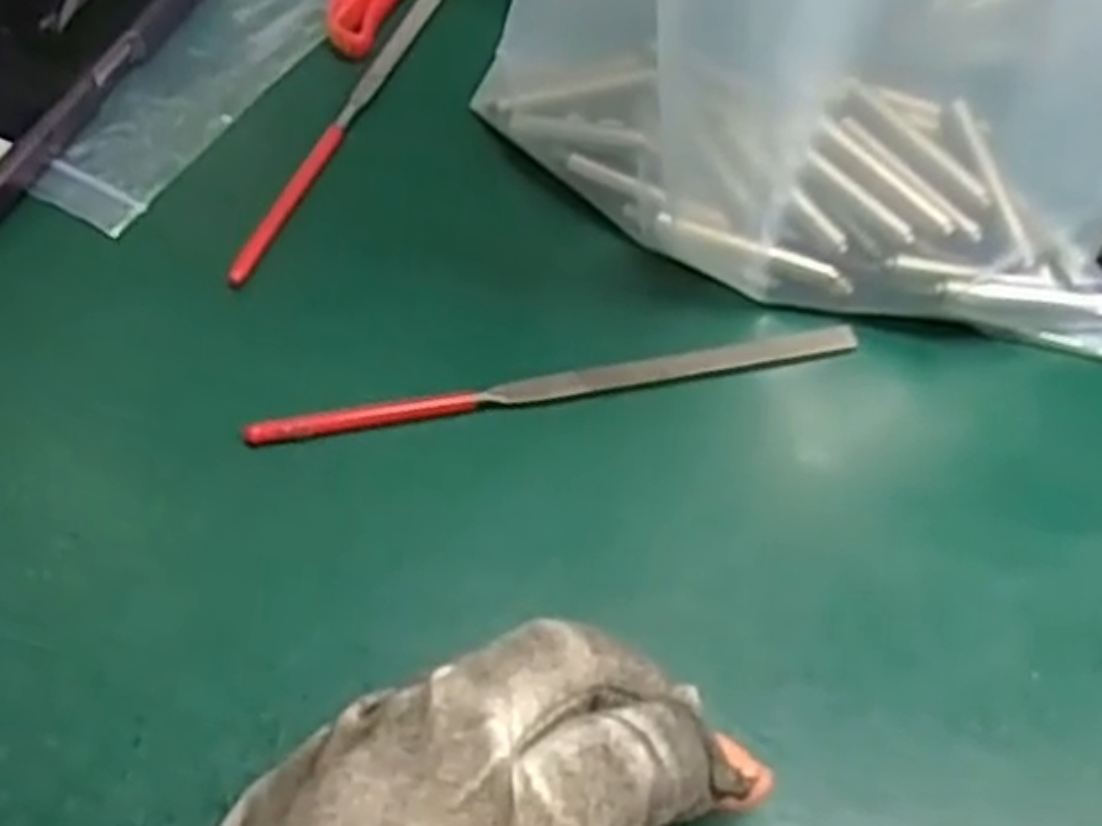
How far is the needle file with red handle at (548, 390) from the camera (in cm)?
32.3
